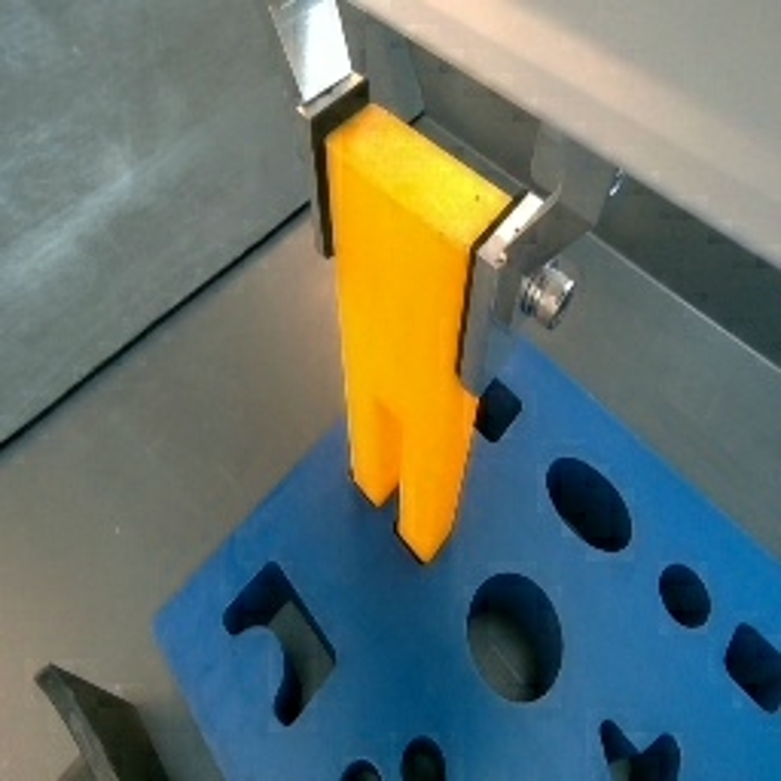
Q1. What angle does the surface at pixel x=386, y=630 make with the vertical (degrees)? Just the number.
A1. 90

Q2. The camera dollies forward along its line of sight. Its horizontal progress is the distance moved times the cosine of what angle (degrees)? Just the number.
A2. 55

